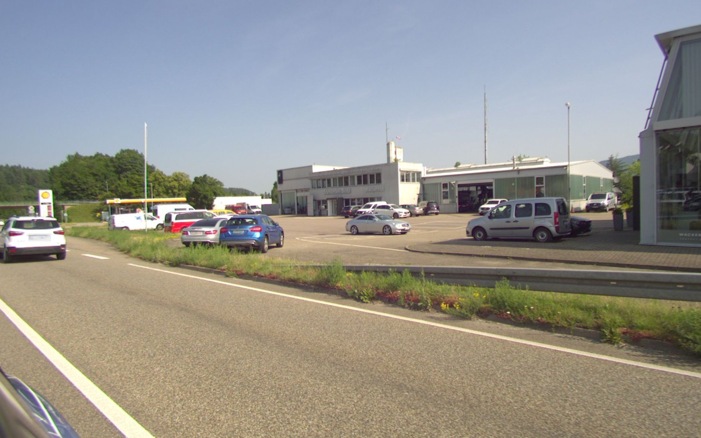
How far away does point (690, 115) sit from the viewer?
39.3ft

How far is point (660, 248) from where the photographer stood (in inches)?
481

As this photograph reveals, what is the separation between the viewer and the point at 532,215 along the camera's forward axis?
15.8 m

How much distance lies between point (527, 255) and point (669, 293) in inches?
326

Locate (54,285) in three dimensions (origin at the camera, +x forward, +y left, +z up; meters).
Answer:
(9.47, 6.98, -1.53)

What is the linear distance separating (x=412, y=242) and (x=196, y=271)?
11135 millimetres

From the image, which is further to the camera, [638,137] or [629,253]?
[638,137]

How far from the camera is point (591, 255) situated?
38.7 ft

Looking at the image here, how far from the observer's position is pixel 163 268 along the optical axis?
1265 centimetres

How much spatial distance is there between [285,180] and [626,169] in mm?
63242

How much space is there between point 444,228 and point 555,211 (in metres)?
16.0

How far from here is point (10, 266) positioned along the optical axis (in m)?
13.1

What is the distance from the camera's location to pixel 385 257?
14.0 m

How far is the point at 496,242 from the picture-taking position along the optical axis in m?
17.4

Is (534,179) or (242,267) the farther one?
(534,179)

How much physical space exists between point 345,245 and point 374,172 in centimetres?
3365

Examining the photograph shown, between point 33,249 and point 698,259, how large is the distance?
1943 cm

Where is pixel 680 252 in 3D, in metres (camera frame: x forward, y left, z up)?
(11.35, -9.58, -0.95)

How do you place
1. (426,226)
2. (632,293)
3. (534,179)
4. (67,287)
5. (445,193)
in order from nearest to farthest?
(632,293) → (67,287) → (426,226) → (534,179) → (445,193)

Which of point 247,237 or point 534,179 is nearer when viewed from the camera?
point 247,237

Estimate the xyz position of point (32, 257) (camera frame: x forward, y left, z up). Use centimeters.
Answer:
(1274, 1008, -120)

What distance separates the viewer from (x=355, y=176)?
177 feet

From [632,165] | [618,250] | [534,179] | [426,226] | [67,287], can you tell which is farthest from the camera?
[632,165]
